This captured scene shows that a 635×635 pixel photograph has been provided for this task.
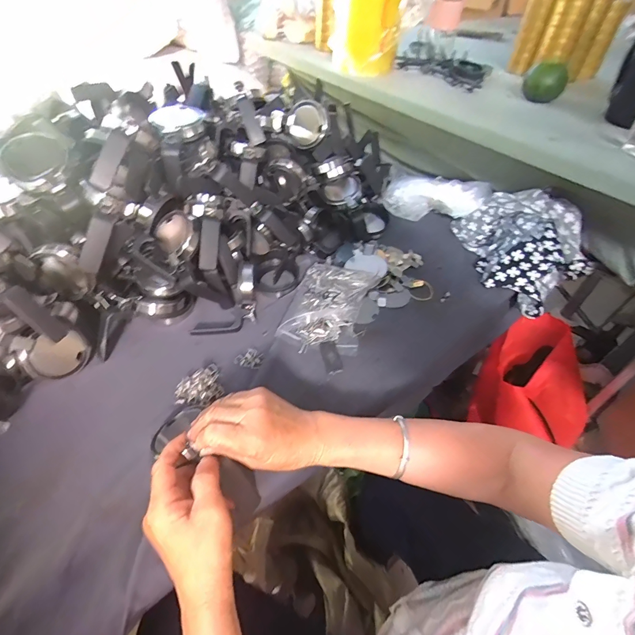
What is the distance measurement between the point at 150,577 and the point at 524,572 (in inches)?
12.86

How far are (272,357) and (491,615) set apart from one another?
334mm

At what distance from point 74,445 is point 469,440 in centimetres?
43.1

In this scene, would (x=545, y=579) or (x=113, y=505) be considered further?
(x=113, y=505)

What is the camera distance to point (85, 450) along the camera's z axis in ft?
1.319

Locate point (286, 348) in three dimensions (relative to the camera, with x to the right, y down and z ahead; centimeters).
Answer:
(-4.3, 4.3, 49.6)

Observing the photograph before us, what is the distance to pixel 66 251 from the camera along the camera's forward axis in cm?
42.1

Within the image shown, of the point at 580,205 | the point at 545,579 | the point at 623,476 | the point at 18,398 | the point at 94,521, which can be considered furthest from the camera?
the point at 580,205

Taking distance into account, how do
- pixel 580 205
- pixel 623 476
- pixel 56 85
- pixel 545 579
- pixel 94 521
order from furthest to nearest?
pixel 56 85 → pixel 580 205 → pixel 94 521 → pixel 545 579 → pixel 623 476

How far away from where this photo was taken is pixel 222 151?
0.567 meters

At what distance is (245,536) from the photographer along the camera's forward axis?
58.7cm

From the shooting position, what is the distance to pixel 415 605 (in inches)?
14.84

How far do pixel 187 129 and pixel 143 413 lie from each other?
0.395m

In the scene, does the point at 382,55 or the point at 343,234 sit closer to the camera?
the point at 343,234

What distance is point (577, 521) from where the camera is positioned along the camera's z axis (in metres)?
0.270

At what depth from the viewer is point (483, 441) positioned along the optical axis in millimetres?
365

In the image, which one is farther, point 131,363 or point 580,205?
point 580,205

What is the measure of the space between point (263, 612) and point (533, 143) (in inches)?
28.47

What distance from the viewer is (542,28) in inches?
29.38

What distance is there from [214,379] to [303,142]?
443 mm

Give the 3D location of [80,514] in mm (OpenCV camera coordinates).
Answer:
(-234, 195, 355)

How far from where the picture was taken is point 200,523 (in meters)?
0.292

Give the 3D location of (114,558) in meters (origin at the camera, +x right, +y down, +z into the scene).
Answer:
(-0.185, 0.220, 0.327)
